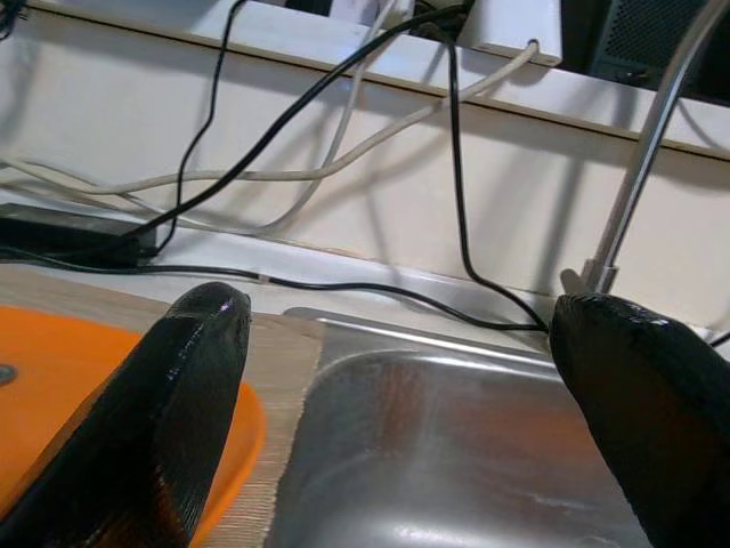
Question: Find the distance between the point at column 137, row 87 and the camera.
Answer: 41.7 cm.

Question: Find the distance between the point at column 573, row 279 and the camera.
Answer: 37.0 cm.

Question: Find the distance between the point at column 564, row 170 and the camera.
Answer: 44.0 cm.

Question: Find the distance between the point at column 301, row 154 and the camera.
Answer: 43.1 cm.

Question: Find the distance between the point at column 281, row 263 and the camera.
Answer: 45.1 cm.

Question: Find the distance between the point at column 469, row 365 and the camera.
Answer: 37.7 cm.

